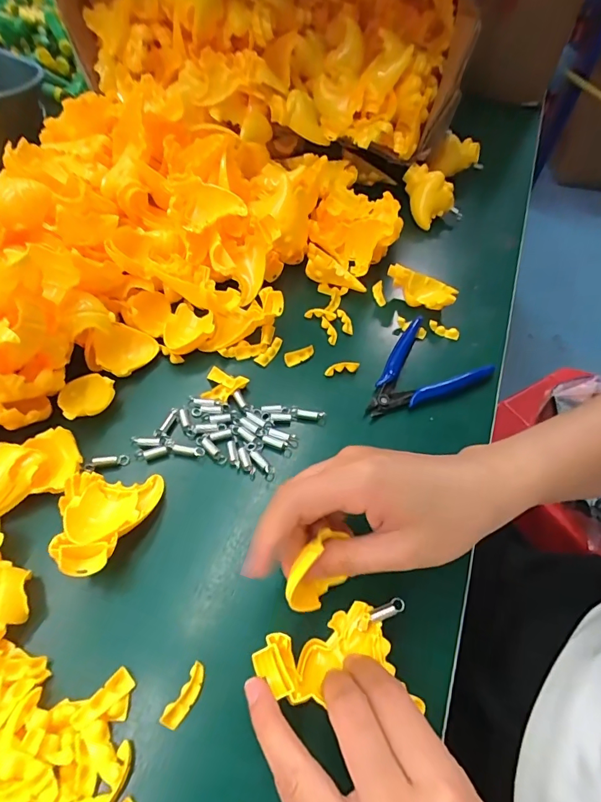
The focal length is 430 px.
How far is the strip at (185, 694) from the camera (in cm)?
21.8
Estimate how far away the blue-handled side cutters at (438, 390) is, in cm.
35.5
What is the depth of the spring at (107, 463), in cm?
29.1
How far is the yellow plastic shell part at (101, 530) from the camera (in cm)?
25.4
